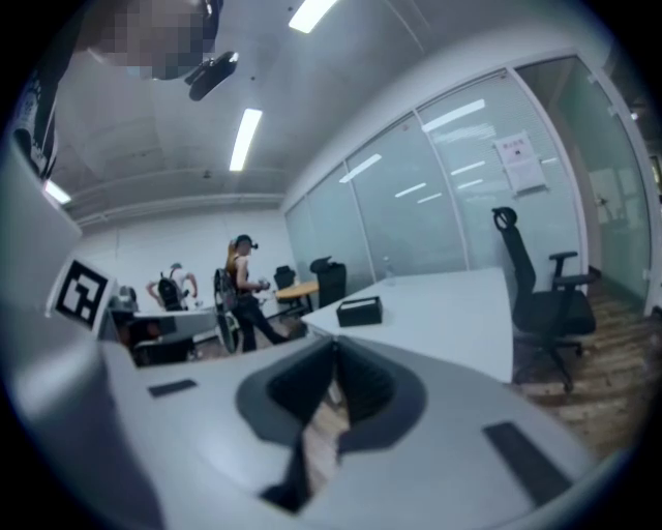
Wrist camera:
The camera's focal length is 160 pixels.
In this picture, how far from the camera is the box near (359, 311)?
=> 26.3 in.
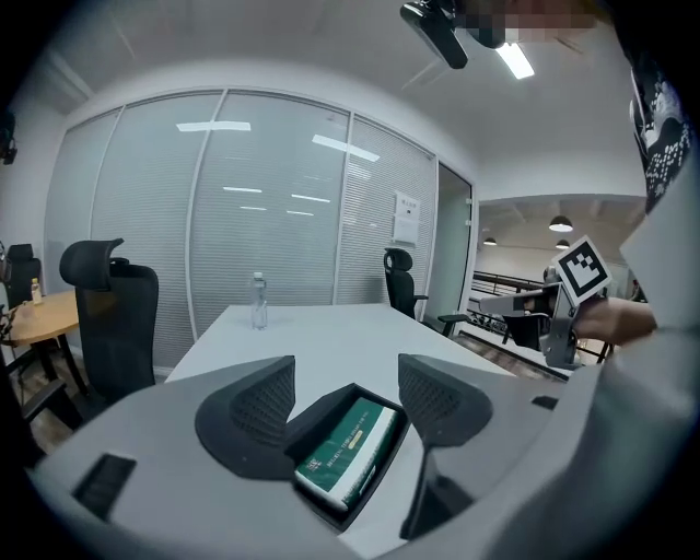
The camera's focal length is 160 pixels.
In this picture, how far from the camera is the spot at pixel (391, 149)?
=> 52.1 in.
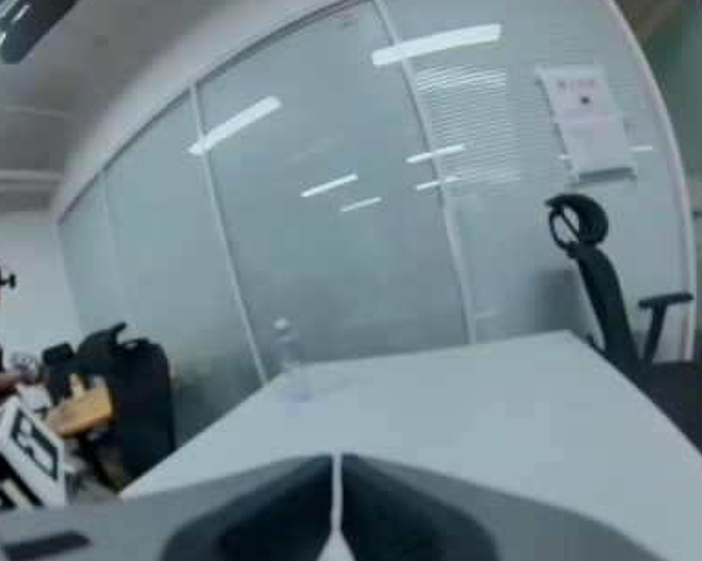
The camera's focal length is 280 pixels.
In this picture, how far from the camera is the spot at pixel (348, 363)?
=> 37.1 in.
